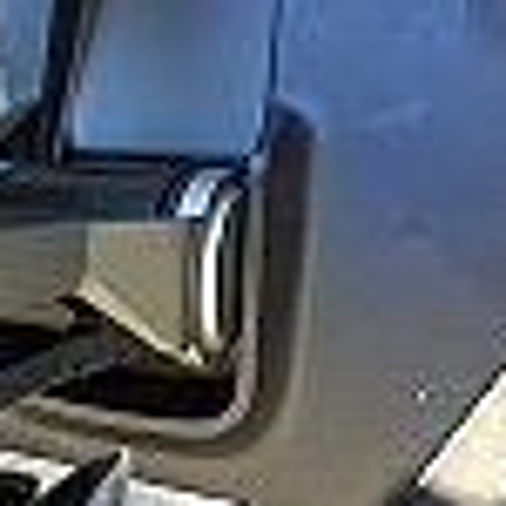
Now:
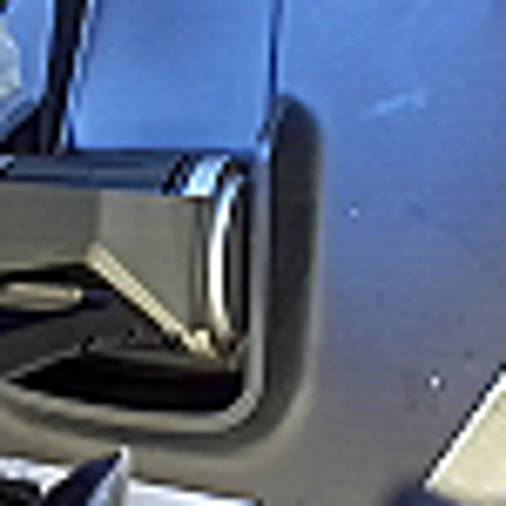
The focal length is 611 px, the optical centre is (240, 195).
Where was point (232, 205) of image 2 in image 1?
[225, 221]
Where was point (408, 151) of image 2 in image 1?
[403, 167]
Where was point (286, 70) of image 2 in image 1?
[285, 79]
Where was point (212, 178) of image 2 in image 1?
[205, 197]
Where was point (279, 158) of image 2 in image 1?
[274, 171]
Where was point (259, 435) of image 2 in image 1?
[248, 440]
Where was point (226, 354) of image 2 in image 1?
[218, 363]
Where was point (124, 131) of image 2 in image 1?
[123, 133]
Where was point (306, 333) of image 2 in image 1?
[297, 345]
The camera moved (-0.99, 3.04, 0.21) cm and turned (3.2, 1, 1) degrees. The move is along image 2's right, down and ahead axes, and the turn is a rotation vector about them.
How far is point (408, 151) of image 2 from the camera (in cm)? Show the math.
Same point in image 1: (403, 167)
Lens distortion: small
With the camera's turn undone = (403, 167) rotated by (-3.2, -1, -1) degrees = (391, 198)
Disparity in y = 198 - 151 = 47 px
Pixels from centre = 198 - 195 = 3 px
Depth = (focal length · move down - pixels from centre · move ahead) / disparity = (611 · 3.04 - 3 · 0.21) / 47 = (1857.44 - 0.63) / 47 = 1856.81 / 47 = 39.5 cm
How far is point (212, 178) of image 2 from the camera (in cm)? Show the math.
Same point in image 1: (205, 197)
Lens distortion: small
With the camera's turn undone = (205, 197) rotated by (-3.2, -1, -1) degrees = (195, 232)
Disparity in y = 232 - 178 = 54 px
Pixels from centre = 232 - 195 = 37 px
Depth = (focal length · move down - pixels from centre · move ahead) / disparity = (611 · 3.04 - 37 · 0.21) / 54 = (1857.44 - 7.77) / 54 = 1849.67 / 54 = 34.3 cm
